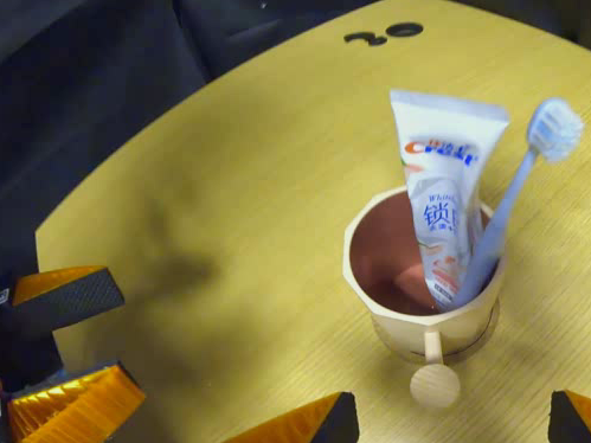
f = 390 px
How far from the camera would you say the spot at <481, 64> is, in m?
0.378 m.

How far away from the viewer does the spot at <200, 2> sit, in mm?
702 mm.

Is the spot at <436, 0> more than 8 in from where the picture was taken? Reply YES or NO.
YES.

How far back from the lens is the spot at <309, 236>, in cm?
32.1 cm.

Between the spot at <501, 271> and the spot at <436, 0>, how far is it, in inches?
22.6 in.

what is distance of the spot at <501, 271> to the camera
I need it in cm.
14.0 cm.

